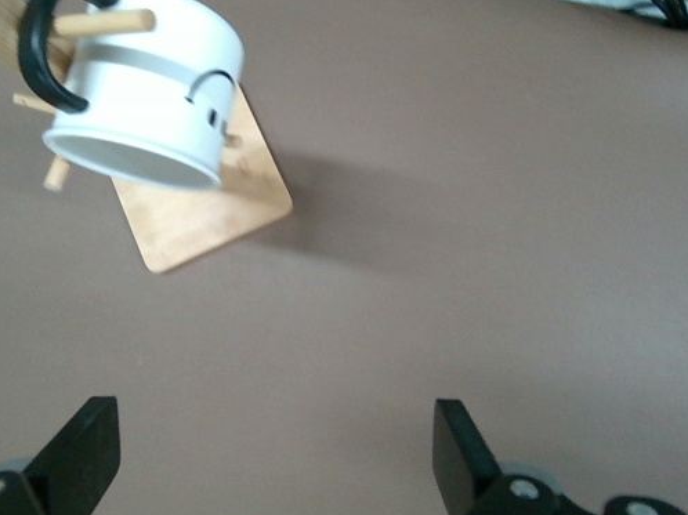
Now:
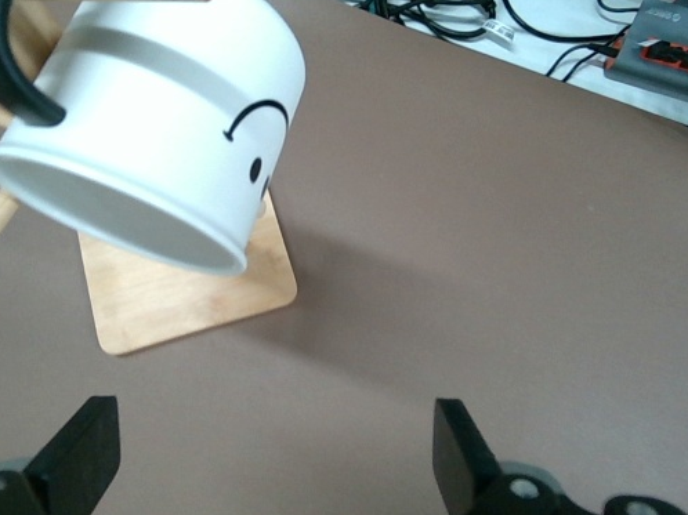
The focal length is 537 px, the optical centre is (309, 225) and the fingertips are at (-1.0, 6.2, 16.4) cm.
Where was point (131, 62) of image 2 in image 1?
[121, 64]
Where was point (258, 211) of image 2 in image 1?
[222, 144]
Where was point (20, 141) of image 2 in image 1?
[65, 124]
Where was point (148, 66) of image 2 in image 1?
[132, 65]
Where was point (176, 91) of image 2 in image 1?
[151, 77]
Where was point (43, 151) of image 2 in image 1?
[80, 128]
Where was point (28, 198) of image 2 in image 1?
[76, 159]
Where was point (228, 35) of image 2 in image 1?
[177, 35]
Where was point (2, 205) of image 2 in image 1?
[60, 166]
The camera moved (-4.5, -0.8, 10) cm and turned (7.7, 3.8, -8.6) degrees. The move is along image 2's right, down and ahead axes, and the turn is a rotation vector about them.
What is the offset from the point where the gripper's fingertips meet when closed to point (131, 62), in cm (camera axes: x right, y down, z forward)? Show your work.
Same point in image 1: (121, 64)
Lens distortion: small
Corrected for the turn = (121, 64) rotated by (-7.7, -3.8, 8.6) degrees = (108, 109)
Disparity in y = 109 - 62 = 47 px
Pixels from centre = 109 - 225 = -116 px
Depth = (focal length * move down - pixels from centre * move ahead) / disparity = (537 * (-0.8) - (-116) * 10) / 47 = (-429.6 - (-1160)) / 47 = 730.4 / 47 = 15.5 cm
Right of the camera = (x - centre x) * depth / focal length = (131 - 309) * 15.5 / 537 = -5.1 cm
Down from the camera = (y - centre y) * depth / focal length = (62 - 225) * 15.5 / 537 = -4.7 cm
From the fingertips = (right, down, depth) - fingertips = (-5.1, -4.7, 15.5) - (-1.0, 6.2, 16.4) = (-4.1, -10.9, -0.9) cm
Between the fingers? no
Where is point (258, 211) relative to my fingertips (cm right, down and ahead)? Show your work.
Same point in image 1: (222, 144)
Lens distortion: small
Corrected for the turn = (222, 144) rotated by (-7.7, -3.8, 8.6) degrees = (194, 201)
Disparity in x = 194 - 258 = -64 px
Pixels from centre = 194 - 309 = -115 px
Depth = (focal length * move right - pixels from centre * move ahead) / disparity = (537 * (-4.5) - (-115) * 10) / (-64) = (-2416.5 - (-1150)) / (-64) = -1266.5 / (-64) = 19.8 cm
Right of the camera = (x - centre x) * depth / focal length = (258 - 309) * 19.8 / 537 = -1.9 cm
Down from the camera = (y - centre y) * depth / focal length = (211 - 225) * 19.8 / 537 = -0.5 cm
From the fingertips = (right, down, depth) - fingertips = (-1.9, -0.5, 19.8) - (-1.0, 6.2, 16.4) = (-0.9, -6.7, 3.4) cm
Between the fingers? no
